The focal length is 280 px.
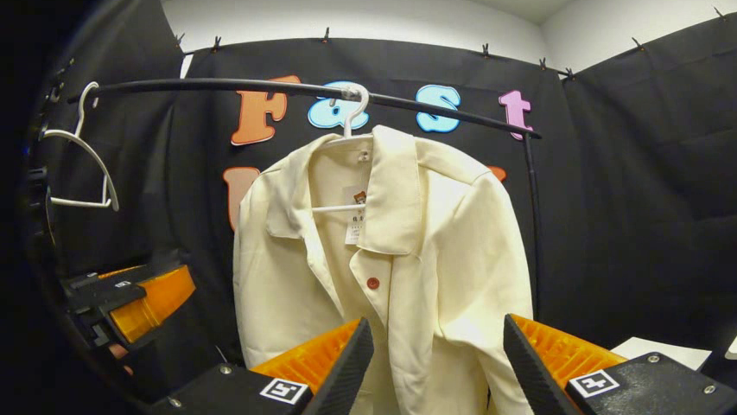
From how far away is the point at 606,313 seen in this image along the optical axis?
2.918 ft

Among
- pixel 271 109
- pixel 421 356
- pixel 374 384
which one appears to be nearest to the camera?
pixel 421 356

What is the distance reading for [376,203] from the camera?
32.4 cm

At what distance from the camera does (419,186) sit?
0.32 meters

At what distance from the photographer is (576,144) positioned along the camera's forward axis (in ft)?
3.72

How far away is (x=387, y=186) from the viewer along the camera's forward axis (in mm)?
324

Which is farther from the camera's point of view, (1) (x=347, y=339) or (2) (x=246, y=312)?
(2) (x=246, y=312)

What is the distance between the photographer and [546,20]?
1.96 m

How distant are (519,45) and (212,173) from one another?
2894 millimetres

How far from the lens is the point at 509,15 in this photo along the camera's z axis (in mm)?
2000

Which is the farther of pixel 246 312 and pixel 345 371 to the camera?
pixel 246 312

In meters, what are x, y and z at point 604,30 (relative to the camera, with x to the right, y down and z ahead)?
(1.984, -1.833, 1.276)

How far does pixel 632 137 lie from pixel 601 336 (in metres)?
1.17

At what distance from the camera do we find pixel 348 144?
0.39 metres

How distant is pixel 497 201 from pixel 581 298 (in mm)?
1330

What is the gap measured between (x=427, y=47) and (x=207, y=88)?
3.957ft

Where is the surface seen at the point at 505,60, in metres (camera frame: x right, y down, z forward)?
(0.698, -0.911, 1.171)

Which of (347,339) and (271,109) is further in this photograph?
(271,109)

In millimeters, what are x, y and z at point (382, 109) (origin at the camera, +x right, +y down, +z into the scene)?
(43, -451, 1066)

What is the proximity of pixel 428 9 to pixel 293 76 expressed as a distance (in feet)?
5.70

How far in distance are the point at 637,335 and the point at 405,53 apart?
1.93m

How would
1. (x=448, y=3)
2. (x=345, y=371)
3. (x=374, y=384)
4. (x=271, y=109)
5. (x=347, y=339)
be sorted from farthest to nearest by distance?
(x=448, y=3), (x=271, y=109), (x=374, y=384), (x=347, y=339), (x=345, y=371)

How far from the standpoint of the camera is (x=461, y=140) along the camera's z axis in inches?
41.92
